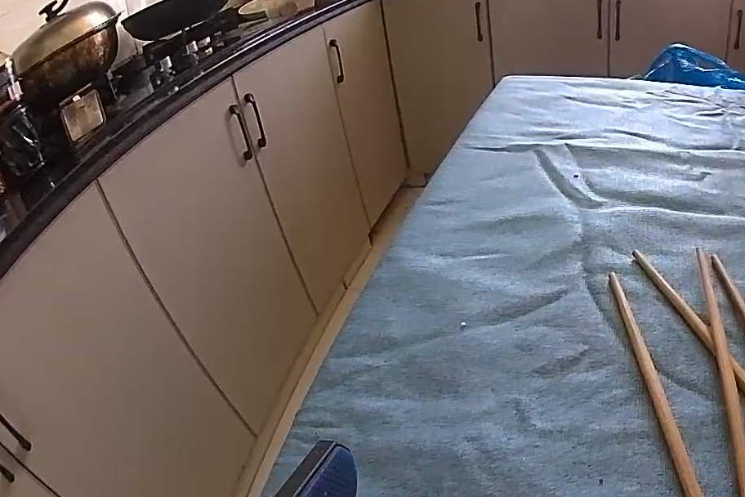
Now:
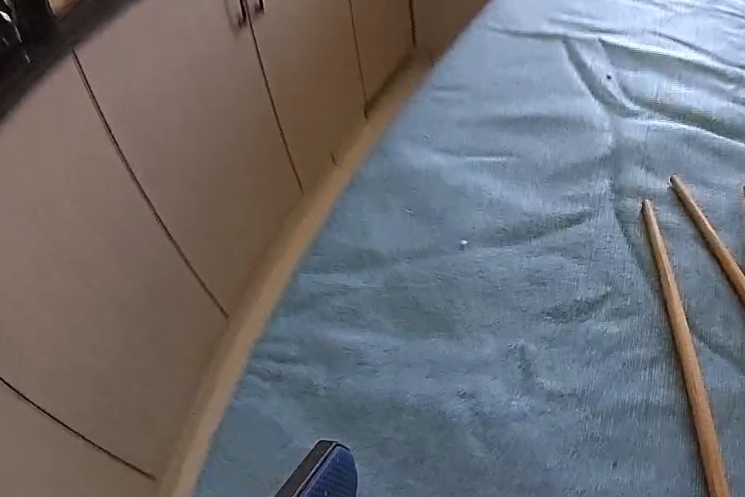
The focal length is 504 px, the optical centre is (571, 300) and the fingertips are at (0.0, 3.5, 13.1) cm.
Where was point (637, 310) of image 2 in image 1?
[611, 361]
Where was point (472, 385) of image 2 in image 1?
[477, 431]
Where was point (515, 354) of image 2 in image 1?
[511, 404]
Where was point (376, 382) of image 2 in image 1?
[398, 436]
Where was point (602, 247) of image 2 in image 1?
[578, 315]
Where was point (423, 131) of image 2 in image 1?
[422, 240]
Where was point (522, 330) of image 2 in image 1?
[516, 386]
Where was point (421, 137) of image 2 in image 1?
[421, 245]
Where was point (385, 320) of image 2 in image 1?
[404, 388]
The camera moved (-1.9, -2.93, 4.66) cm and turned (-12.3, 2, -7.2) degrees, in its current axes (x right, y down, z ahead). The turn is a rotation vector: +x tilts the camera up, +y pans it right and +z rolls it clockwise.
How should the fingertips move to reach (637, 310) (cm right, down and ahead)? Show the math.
In image 1: (611, 361)
Lens distortion: small
Corrected for the turn = (611, 361) rotated by (12.3, -2, 7.2) degrees = (592, 256)
Shift in y = 256 - 310 = -54 px
Pixels from centre = 256 - 300 = -44 px
Depth = (focal length * move down - pixels from centre * move ahead) / shift = (504 * (-2.93) - (-44) * 4.66) / (-54) = (-1476.72 - (-205.04)) / (-54) = -1271.68 / (-54) = 23.5 cm
Right of the camera = (x - centre x) * depth / focal length = (637 - 571) * 23.5 / 504 = 3.1 cm
Down from the camera = (y - centre y) * depth / focal length = (310 - 300) * 23.5 / 504 = 0.5 cm
Offset = (right, down, depth) - fingertips = (3.1, 0.5, 23.5) - (0.0, 3.5, 13.1) = (3.1, -3.0, 10.4) cm
Between the fingers? no
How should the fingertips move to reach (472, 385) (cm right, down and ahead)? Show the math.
In image 1: (477, 431)
Lens distortion: small
Corrected for the turn = (477, 431) rotated by (12.3, -2, 7.2) degrees = (453, 307)
Shift in y = 307 - 385 = -78 px
Pixels from centre = 307 - 300 = 7 px
Depth = (focal length * move down - pixels from centre * move ahead) / shift = (504 * (-2.93) - 7 * 4.66) / (-78) = (-1476.72 - 32.62) / (-78) = -1509.34 / (-78) = 19.4 cm
Right of the camera: about -3.9 cm
Down from the camera: about 3.4 cm
Offset = (right, down, depth) - fingertips = (-3.9, 3.4, 19.4) - (0.0, 3.5, 13.1) = (-3.9, -0.1, 6.3) cm
Between the fingers? no
